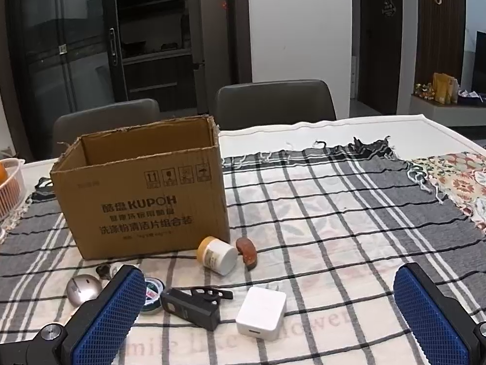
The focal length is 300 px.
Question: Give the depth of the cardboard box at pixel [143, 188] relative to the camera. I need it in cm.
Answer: About 34.6 cm.

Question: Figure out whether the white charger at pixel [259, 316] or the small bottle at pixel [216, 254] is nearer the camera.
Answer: The white charger.

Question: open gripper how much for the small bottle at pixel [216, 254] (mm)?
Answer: About 53 mm.

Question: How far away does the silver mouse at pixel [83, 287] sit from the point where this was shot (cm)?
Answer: About 30.9 cm.

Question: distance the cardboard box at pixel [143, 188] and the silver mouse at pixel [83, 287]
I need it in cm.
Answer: About 15.2 cm.

